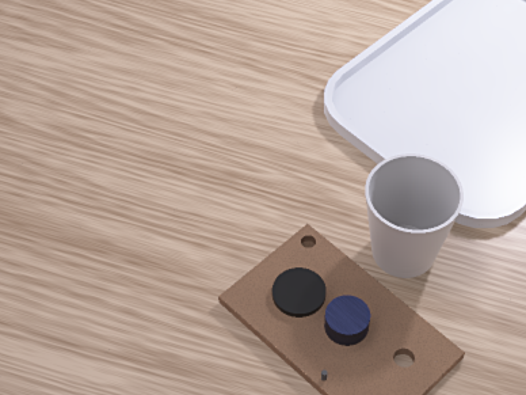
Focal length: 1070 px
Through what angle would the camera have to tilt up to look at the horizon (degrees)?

54

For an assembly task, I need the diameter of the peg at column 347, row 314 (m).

0.04

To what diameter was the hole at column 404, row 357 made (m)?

0.02

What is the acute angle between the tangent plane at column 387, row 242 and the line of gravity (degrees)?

8

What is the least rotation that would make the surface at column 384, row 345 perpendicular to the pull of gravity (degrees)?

0

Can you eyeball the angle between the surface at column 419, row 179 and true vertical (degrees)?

8

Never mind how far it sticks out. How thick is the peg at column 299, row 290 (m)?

0.05

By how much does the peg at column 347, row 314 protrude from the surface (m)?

0.02

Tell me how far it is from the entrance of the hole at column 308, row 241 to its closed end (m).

0.01

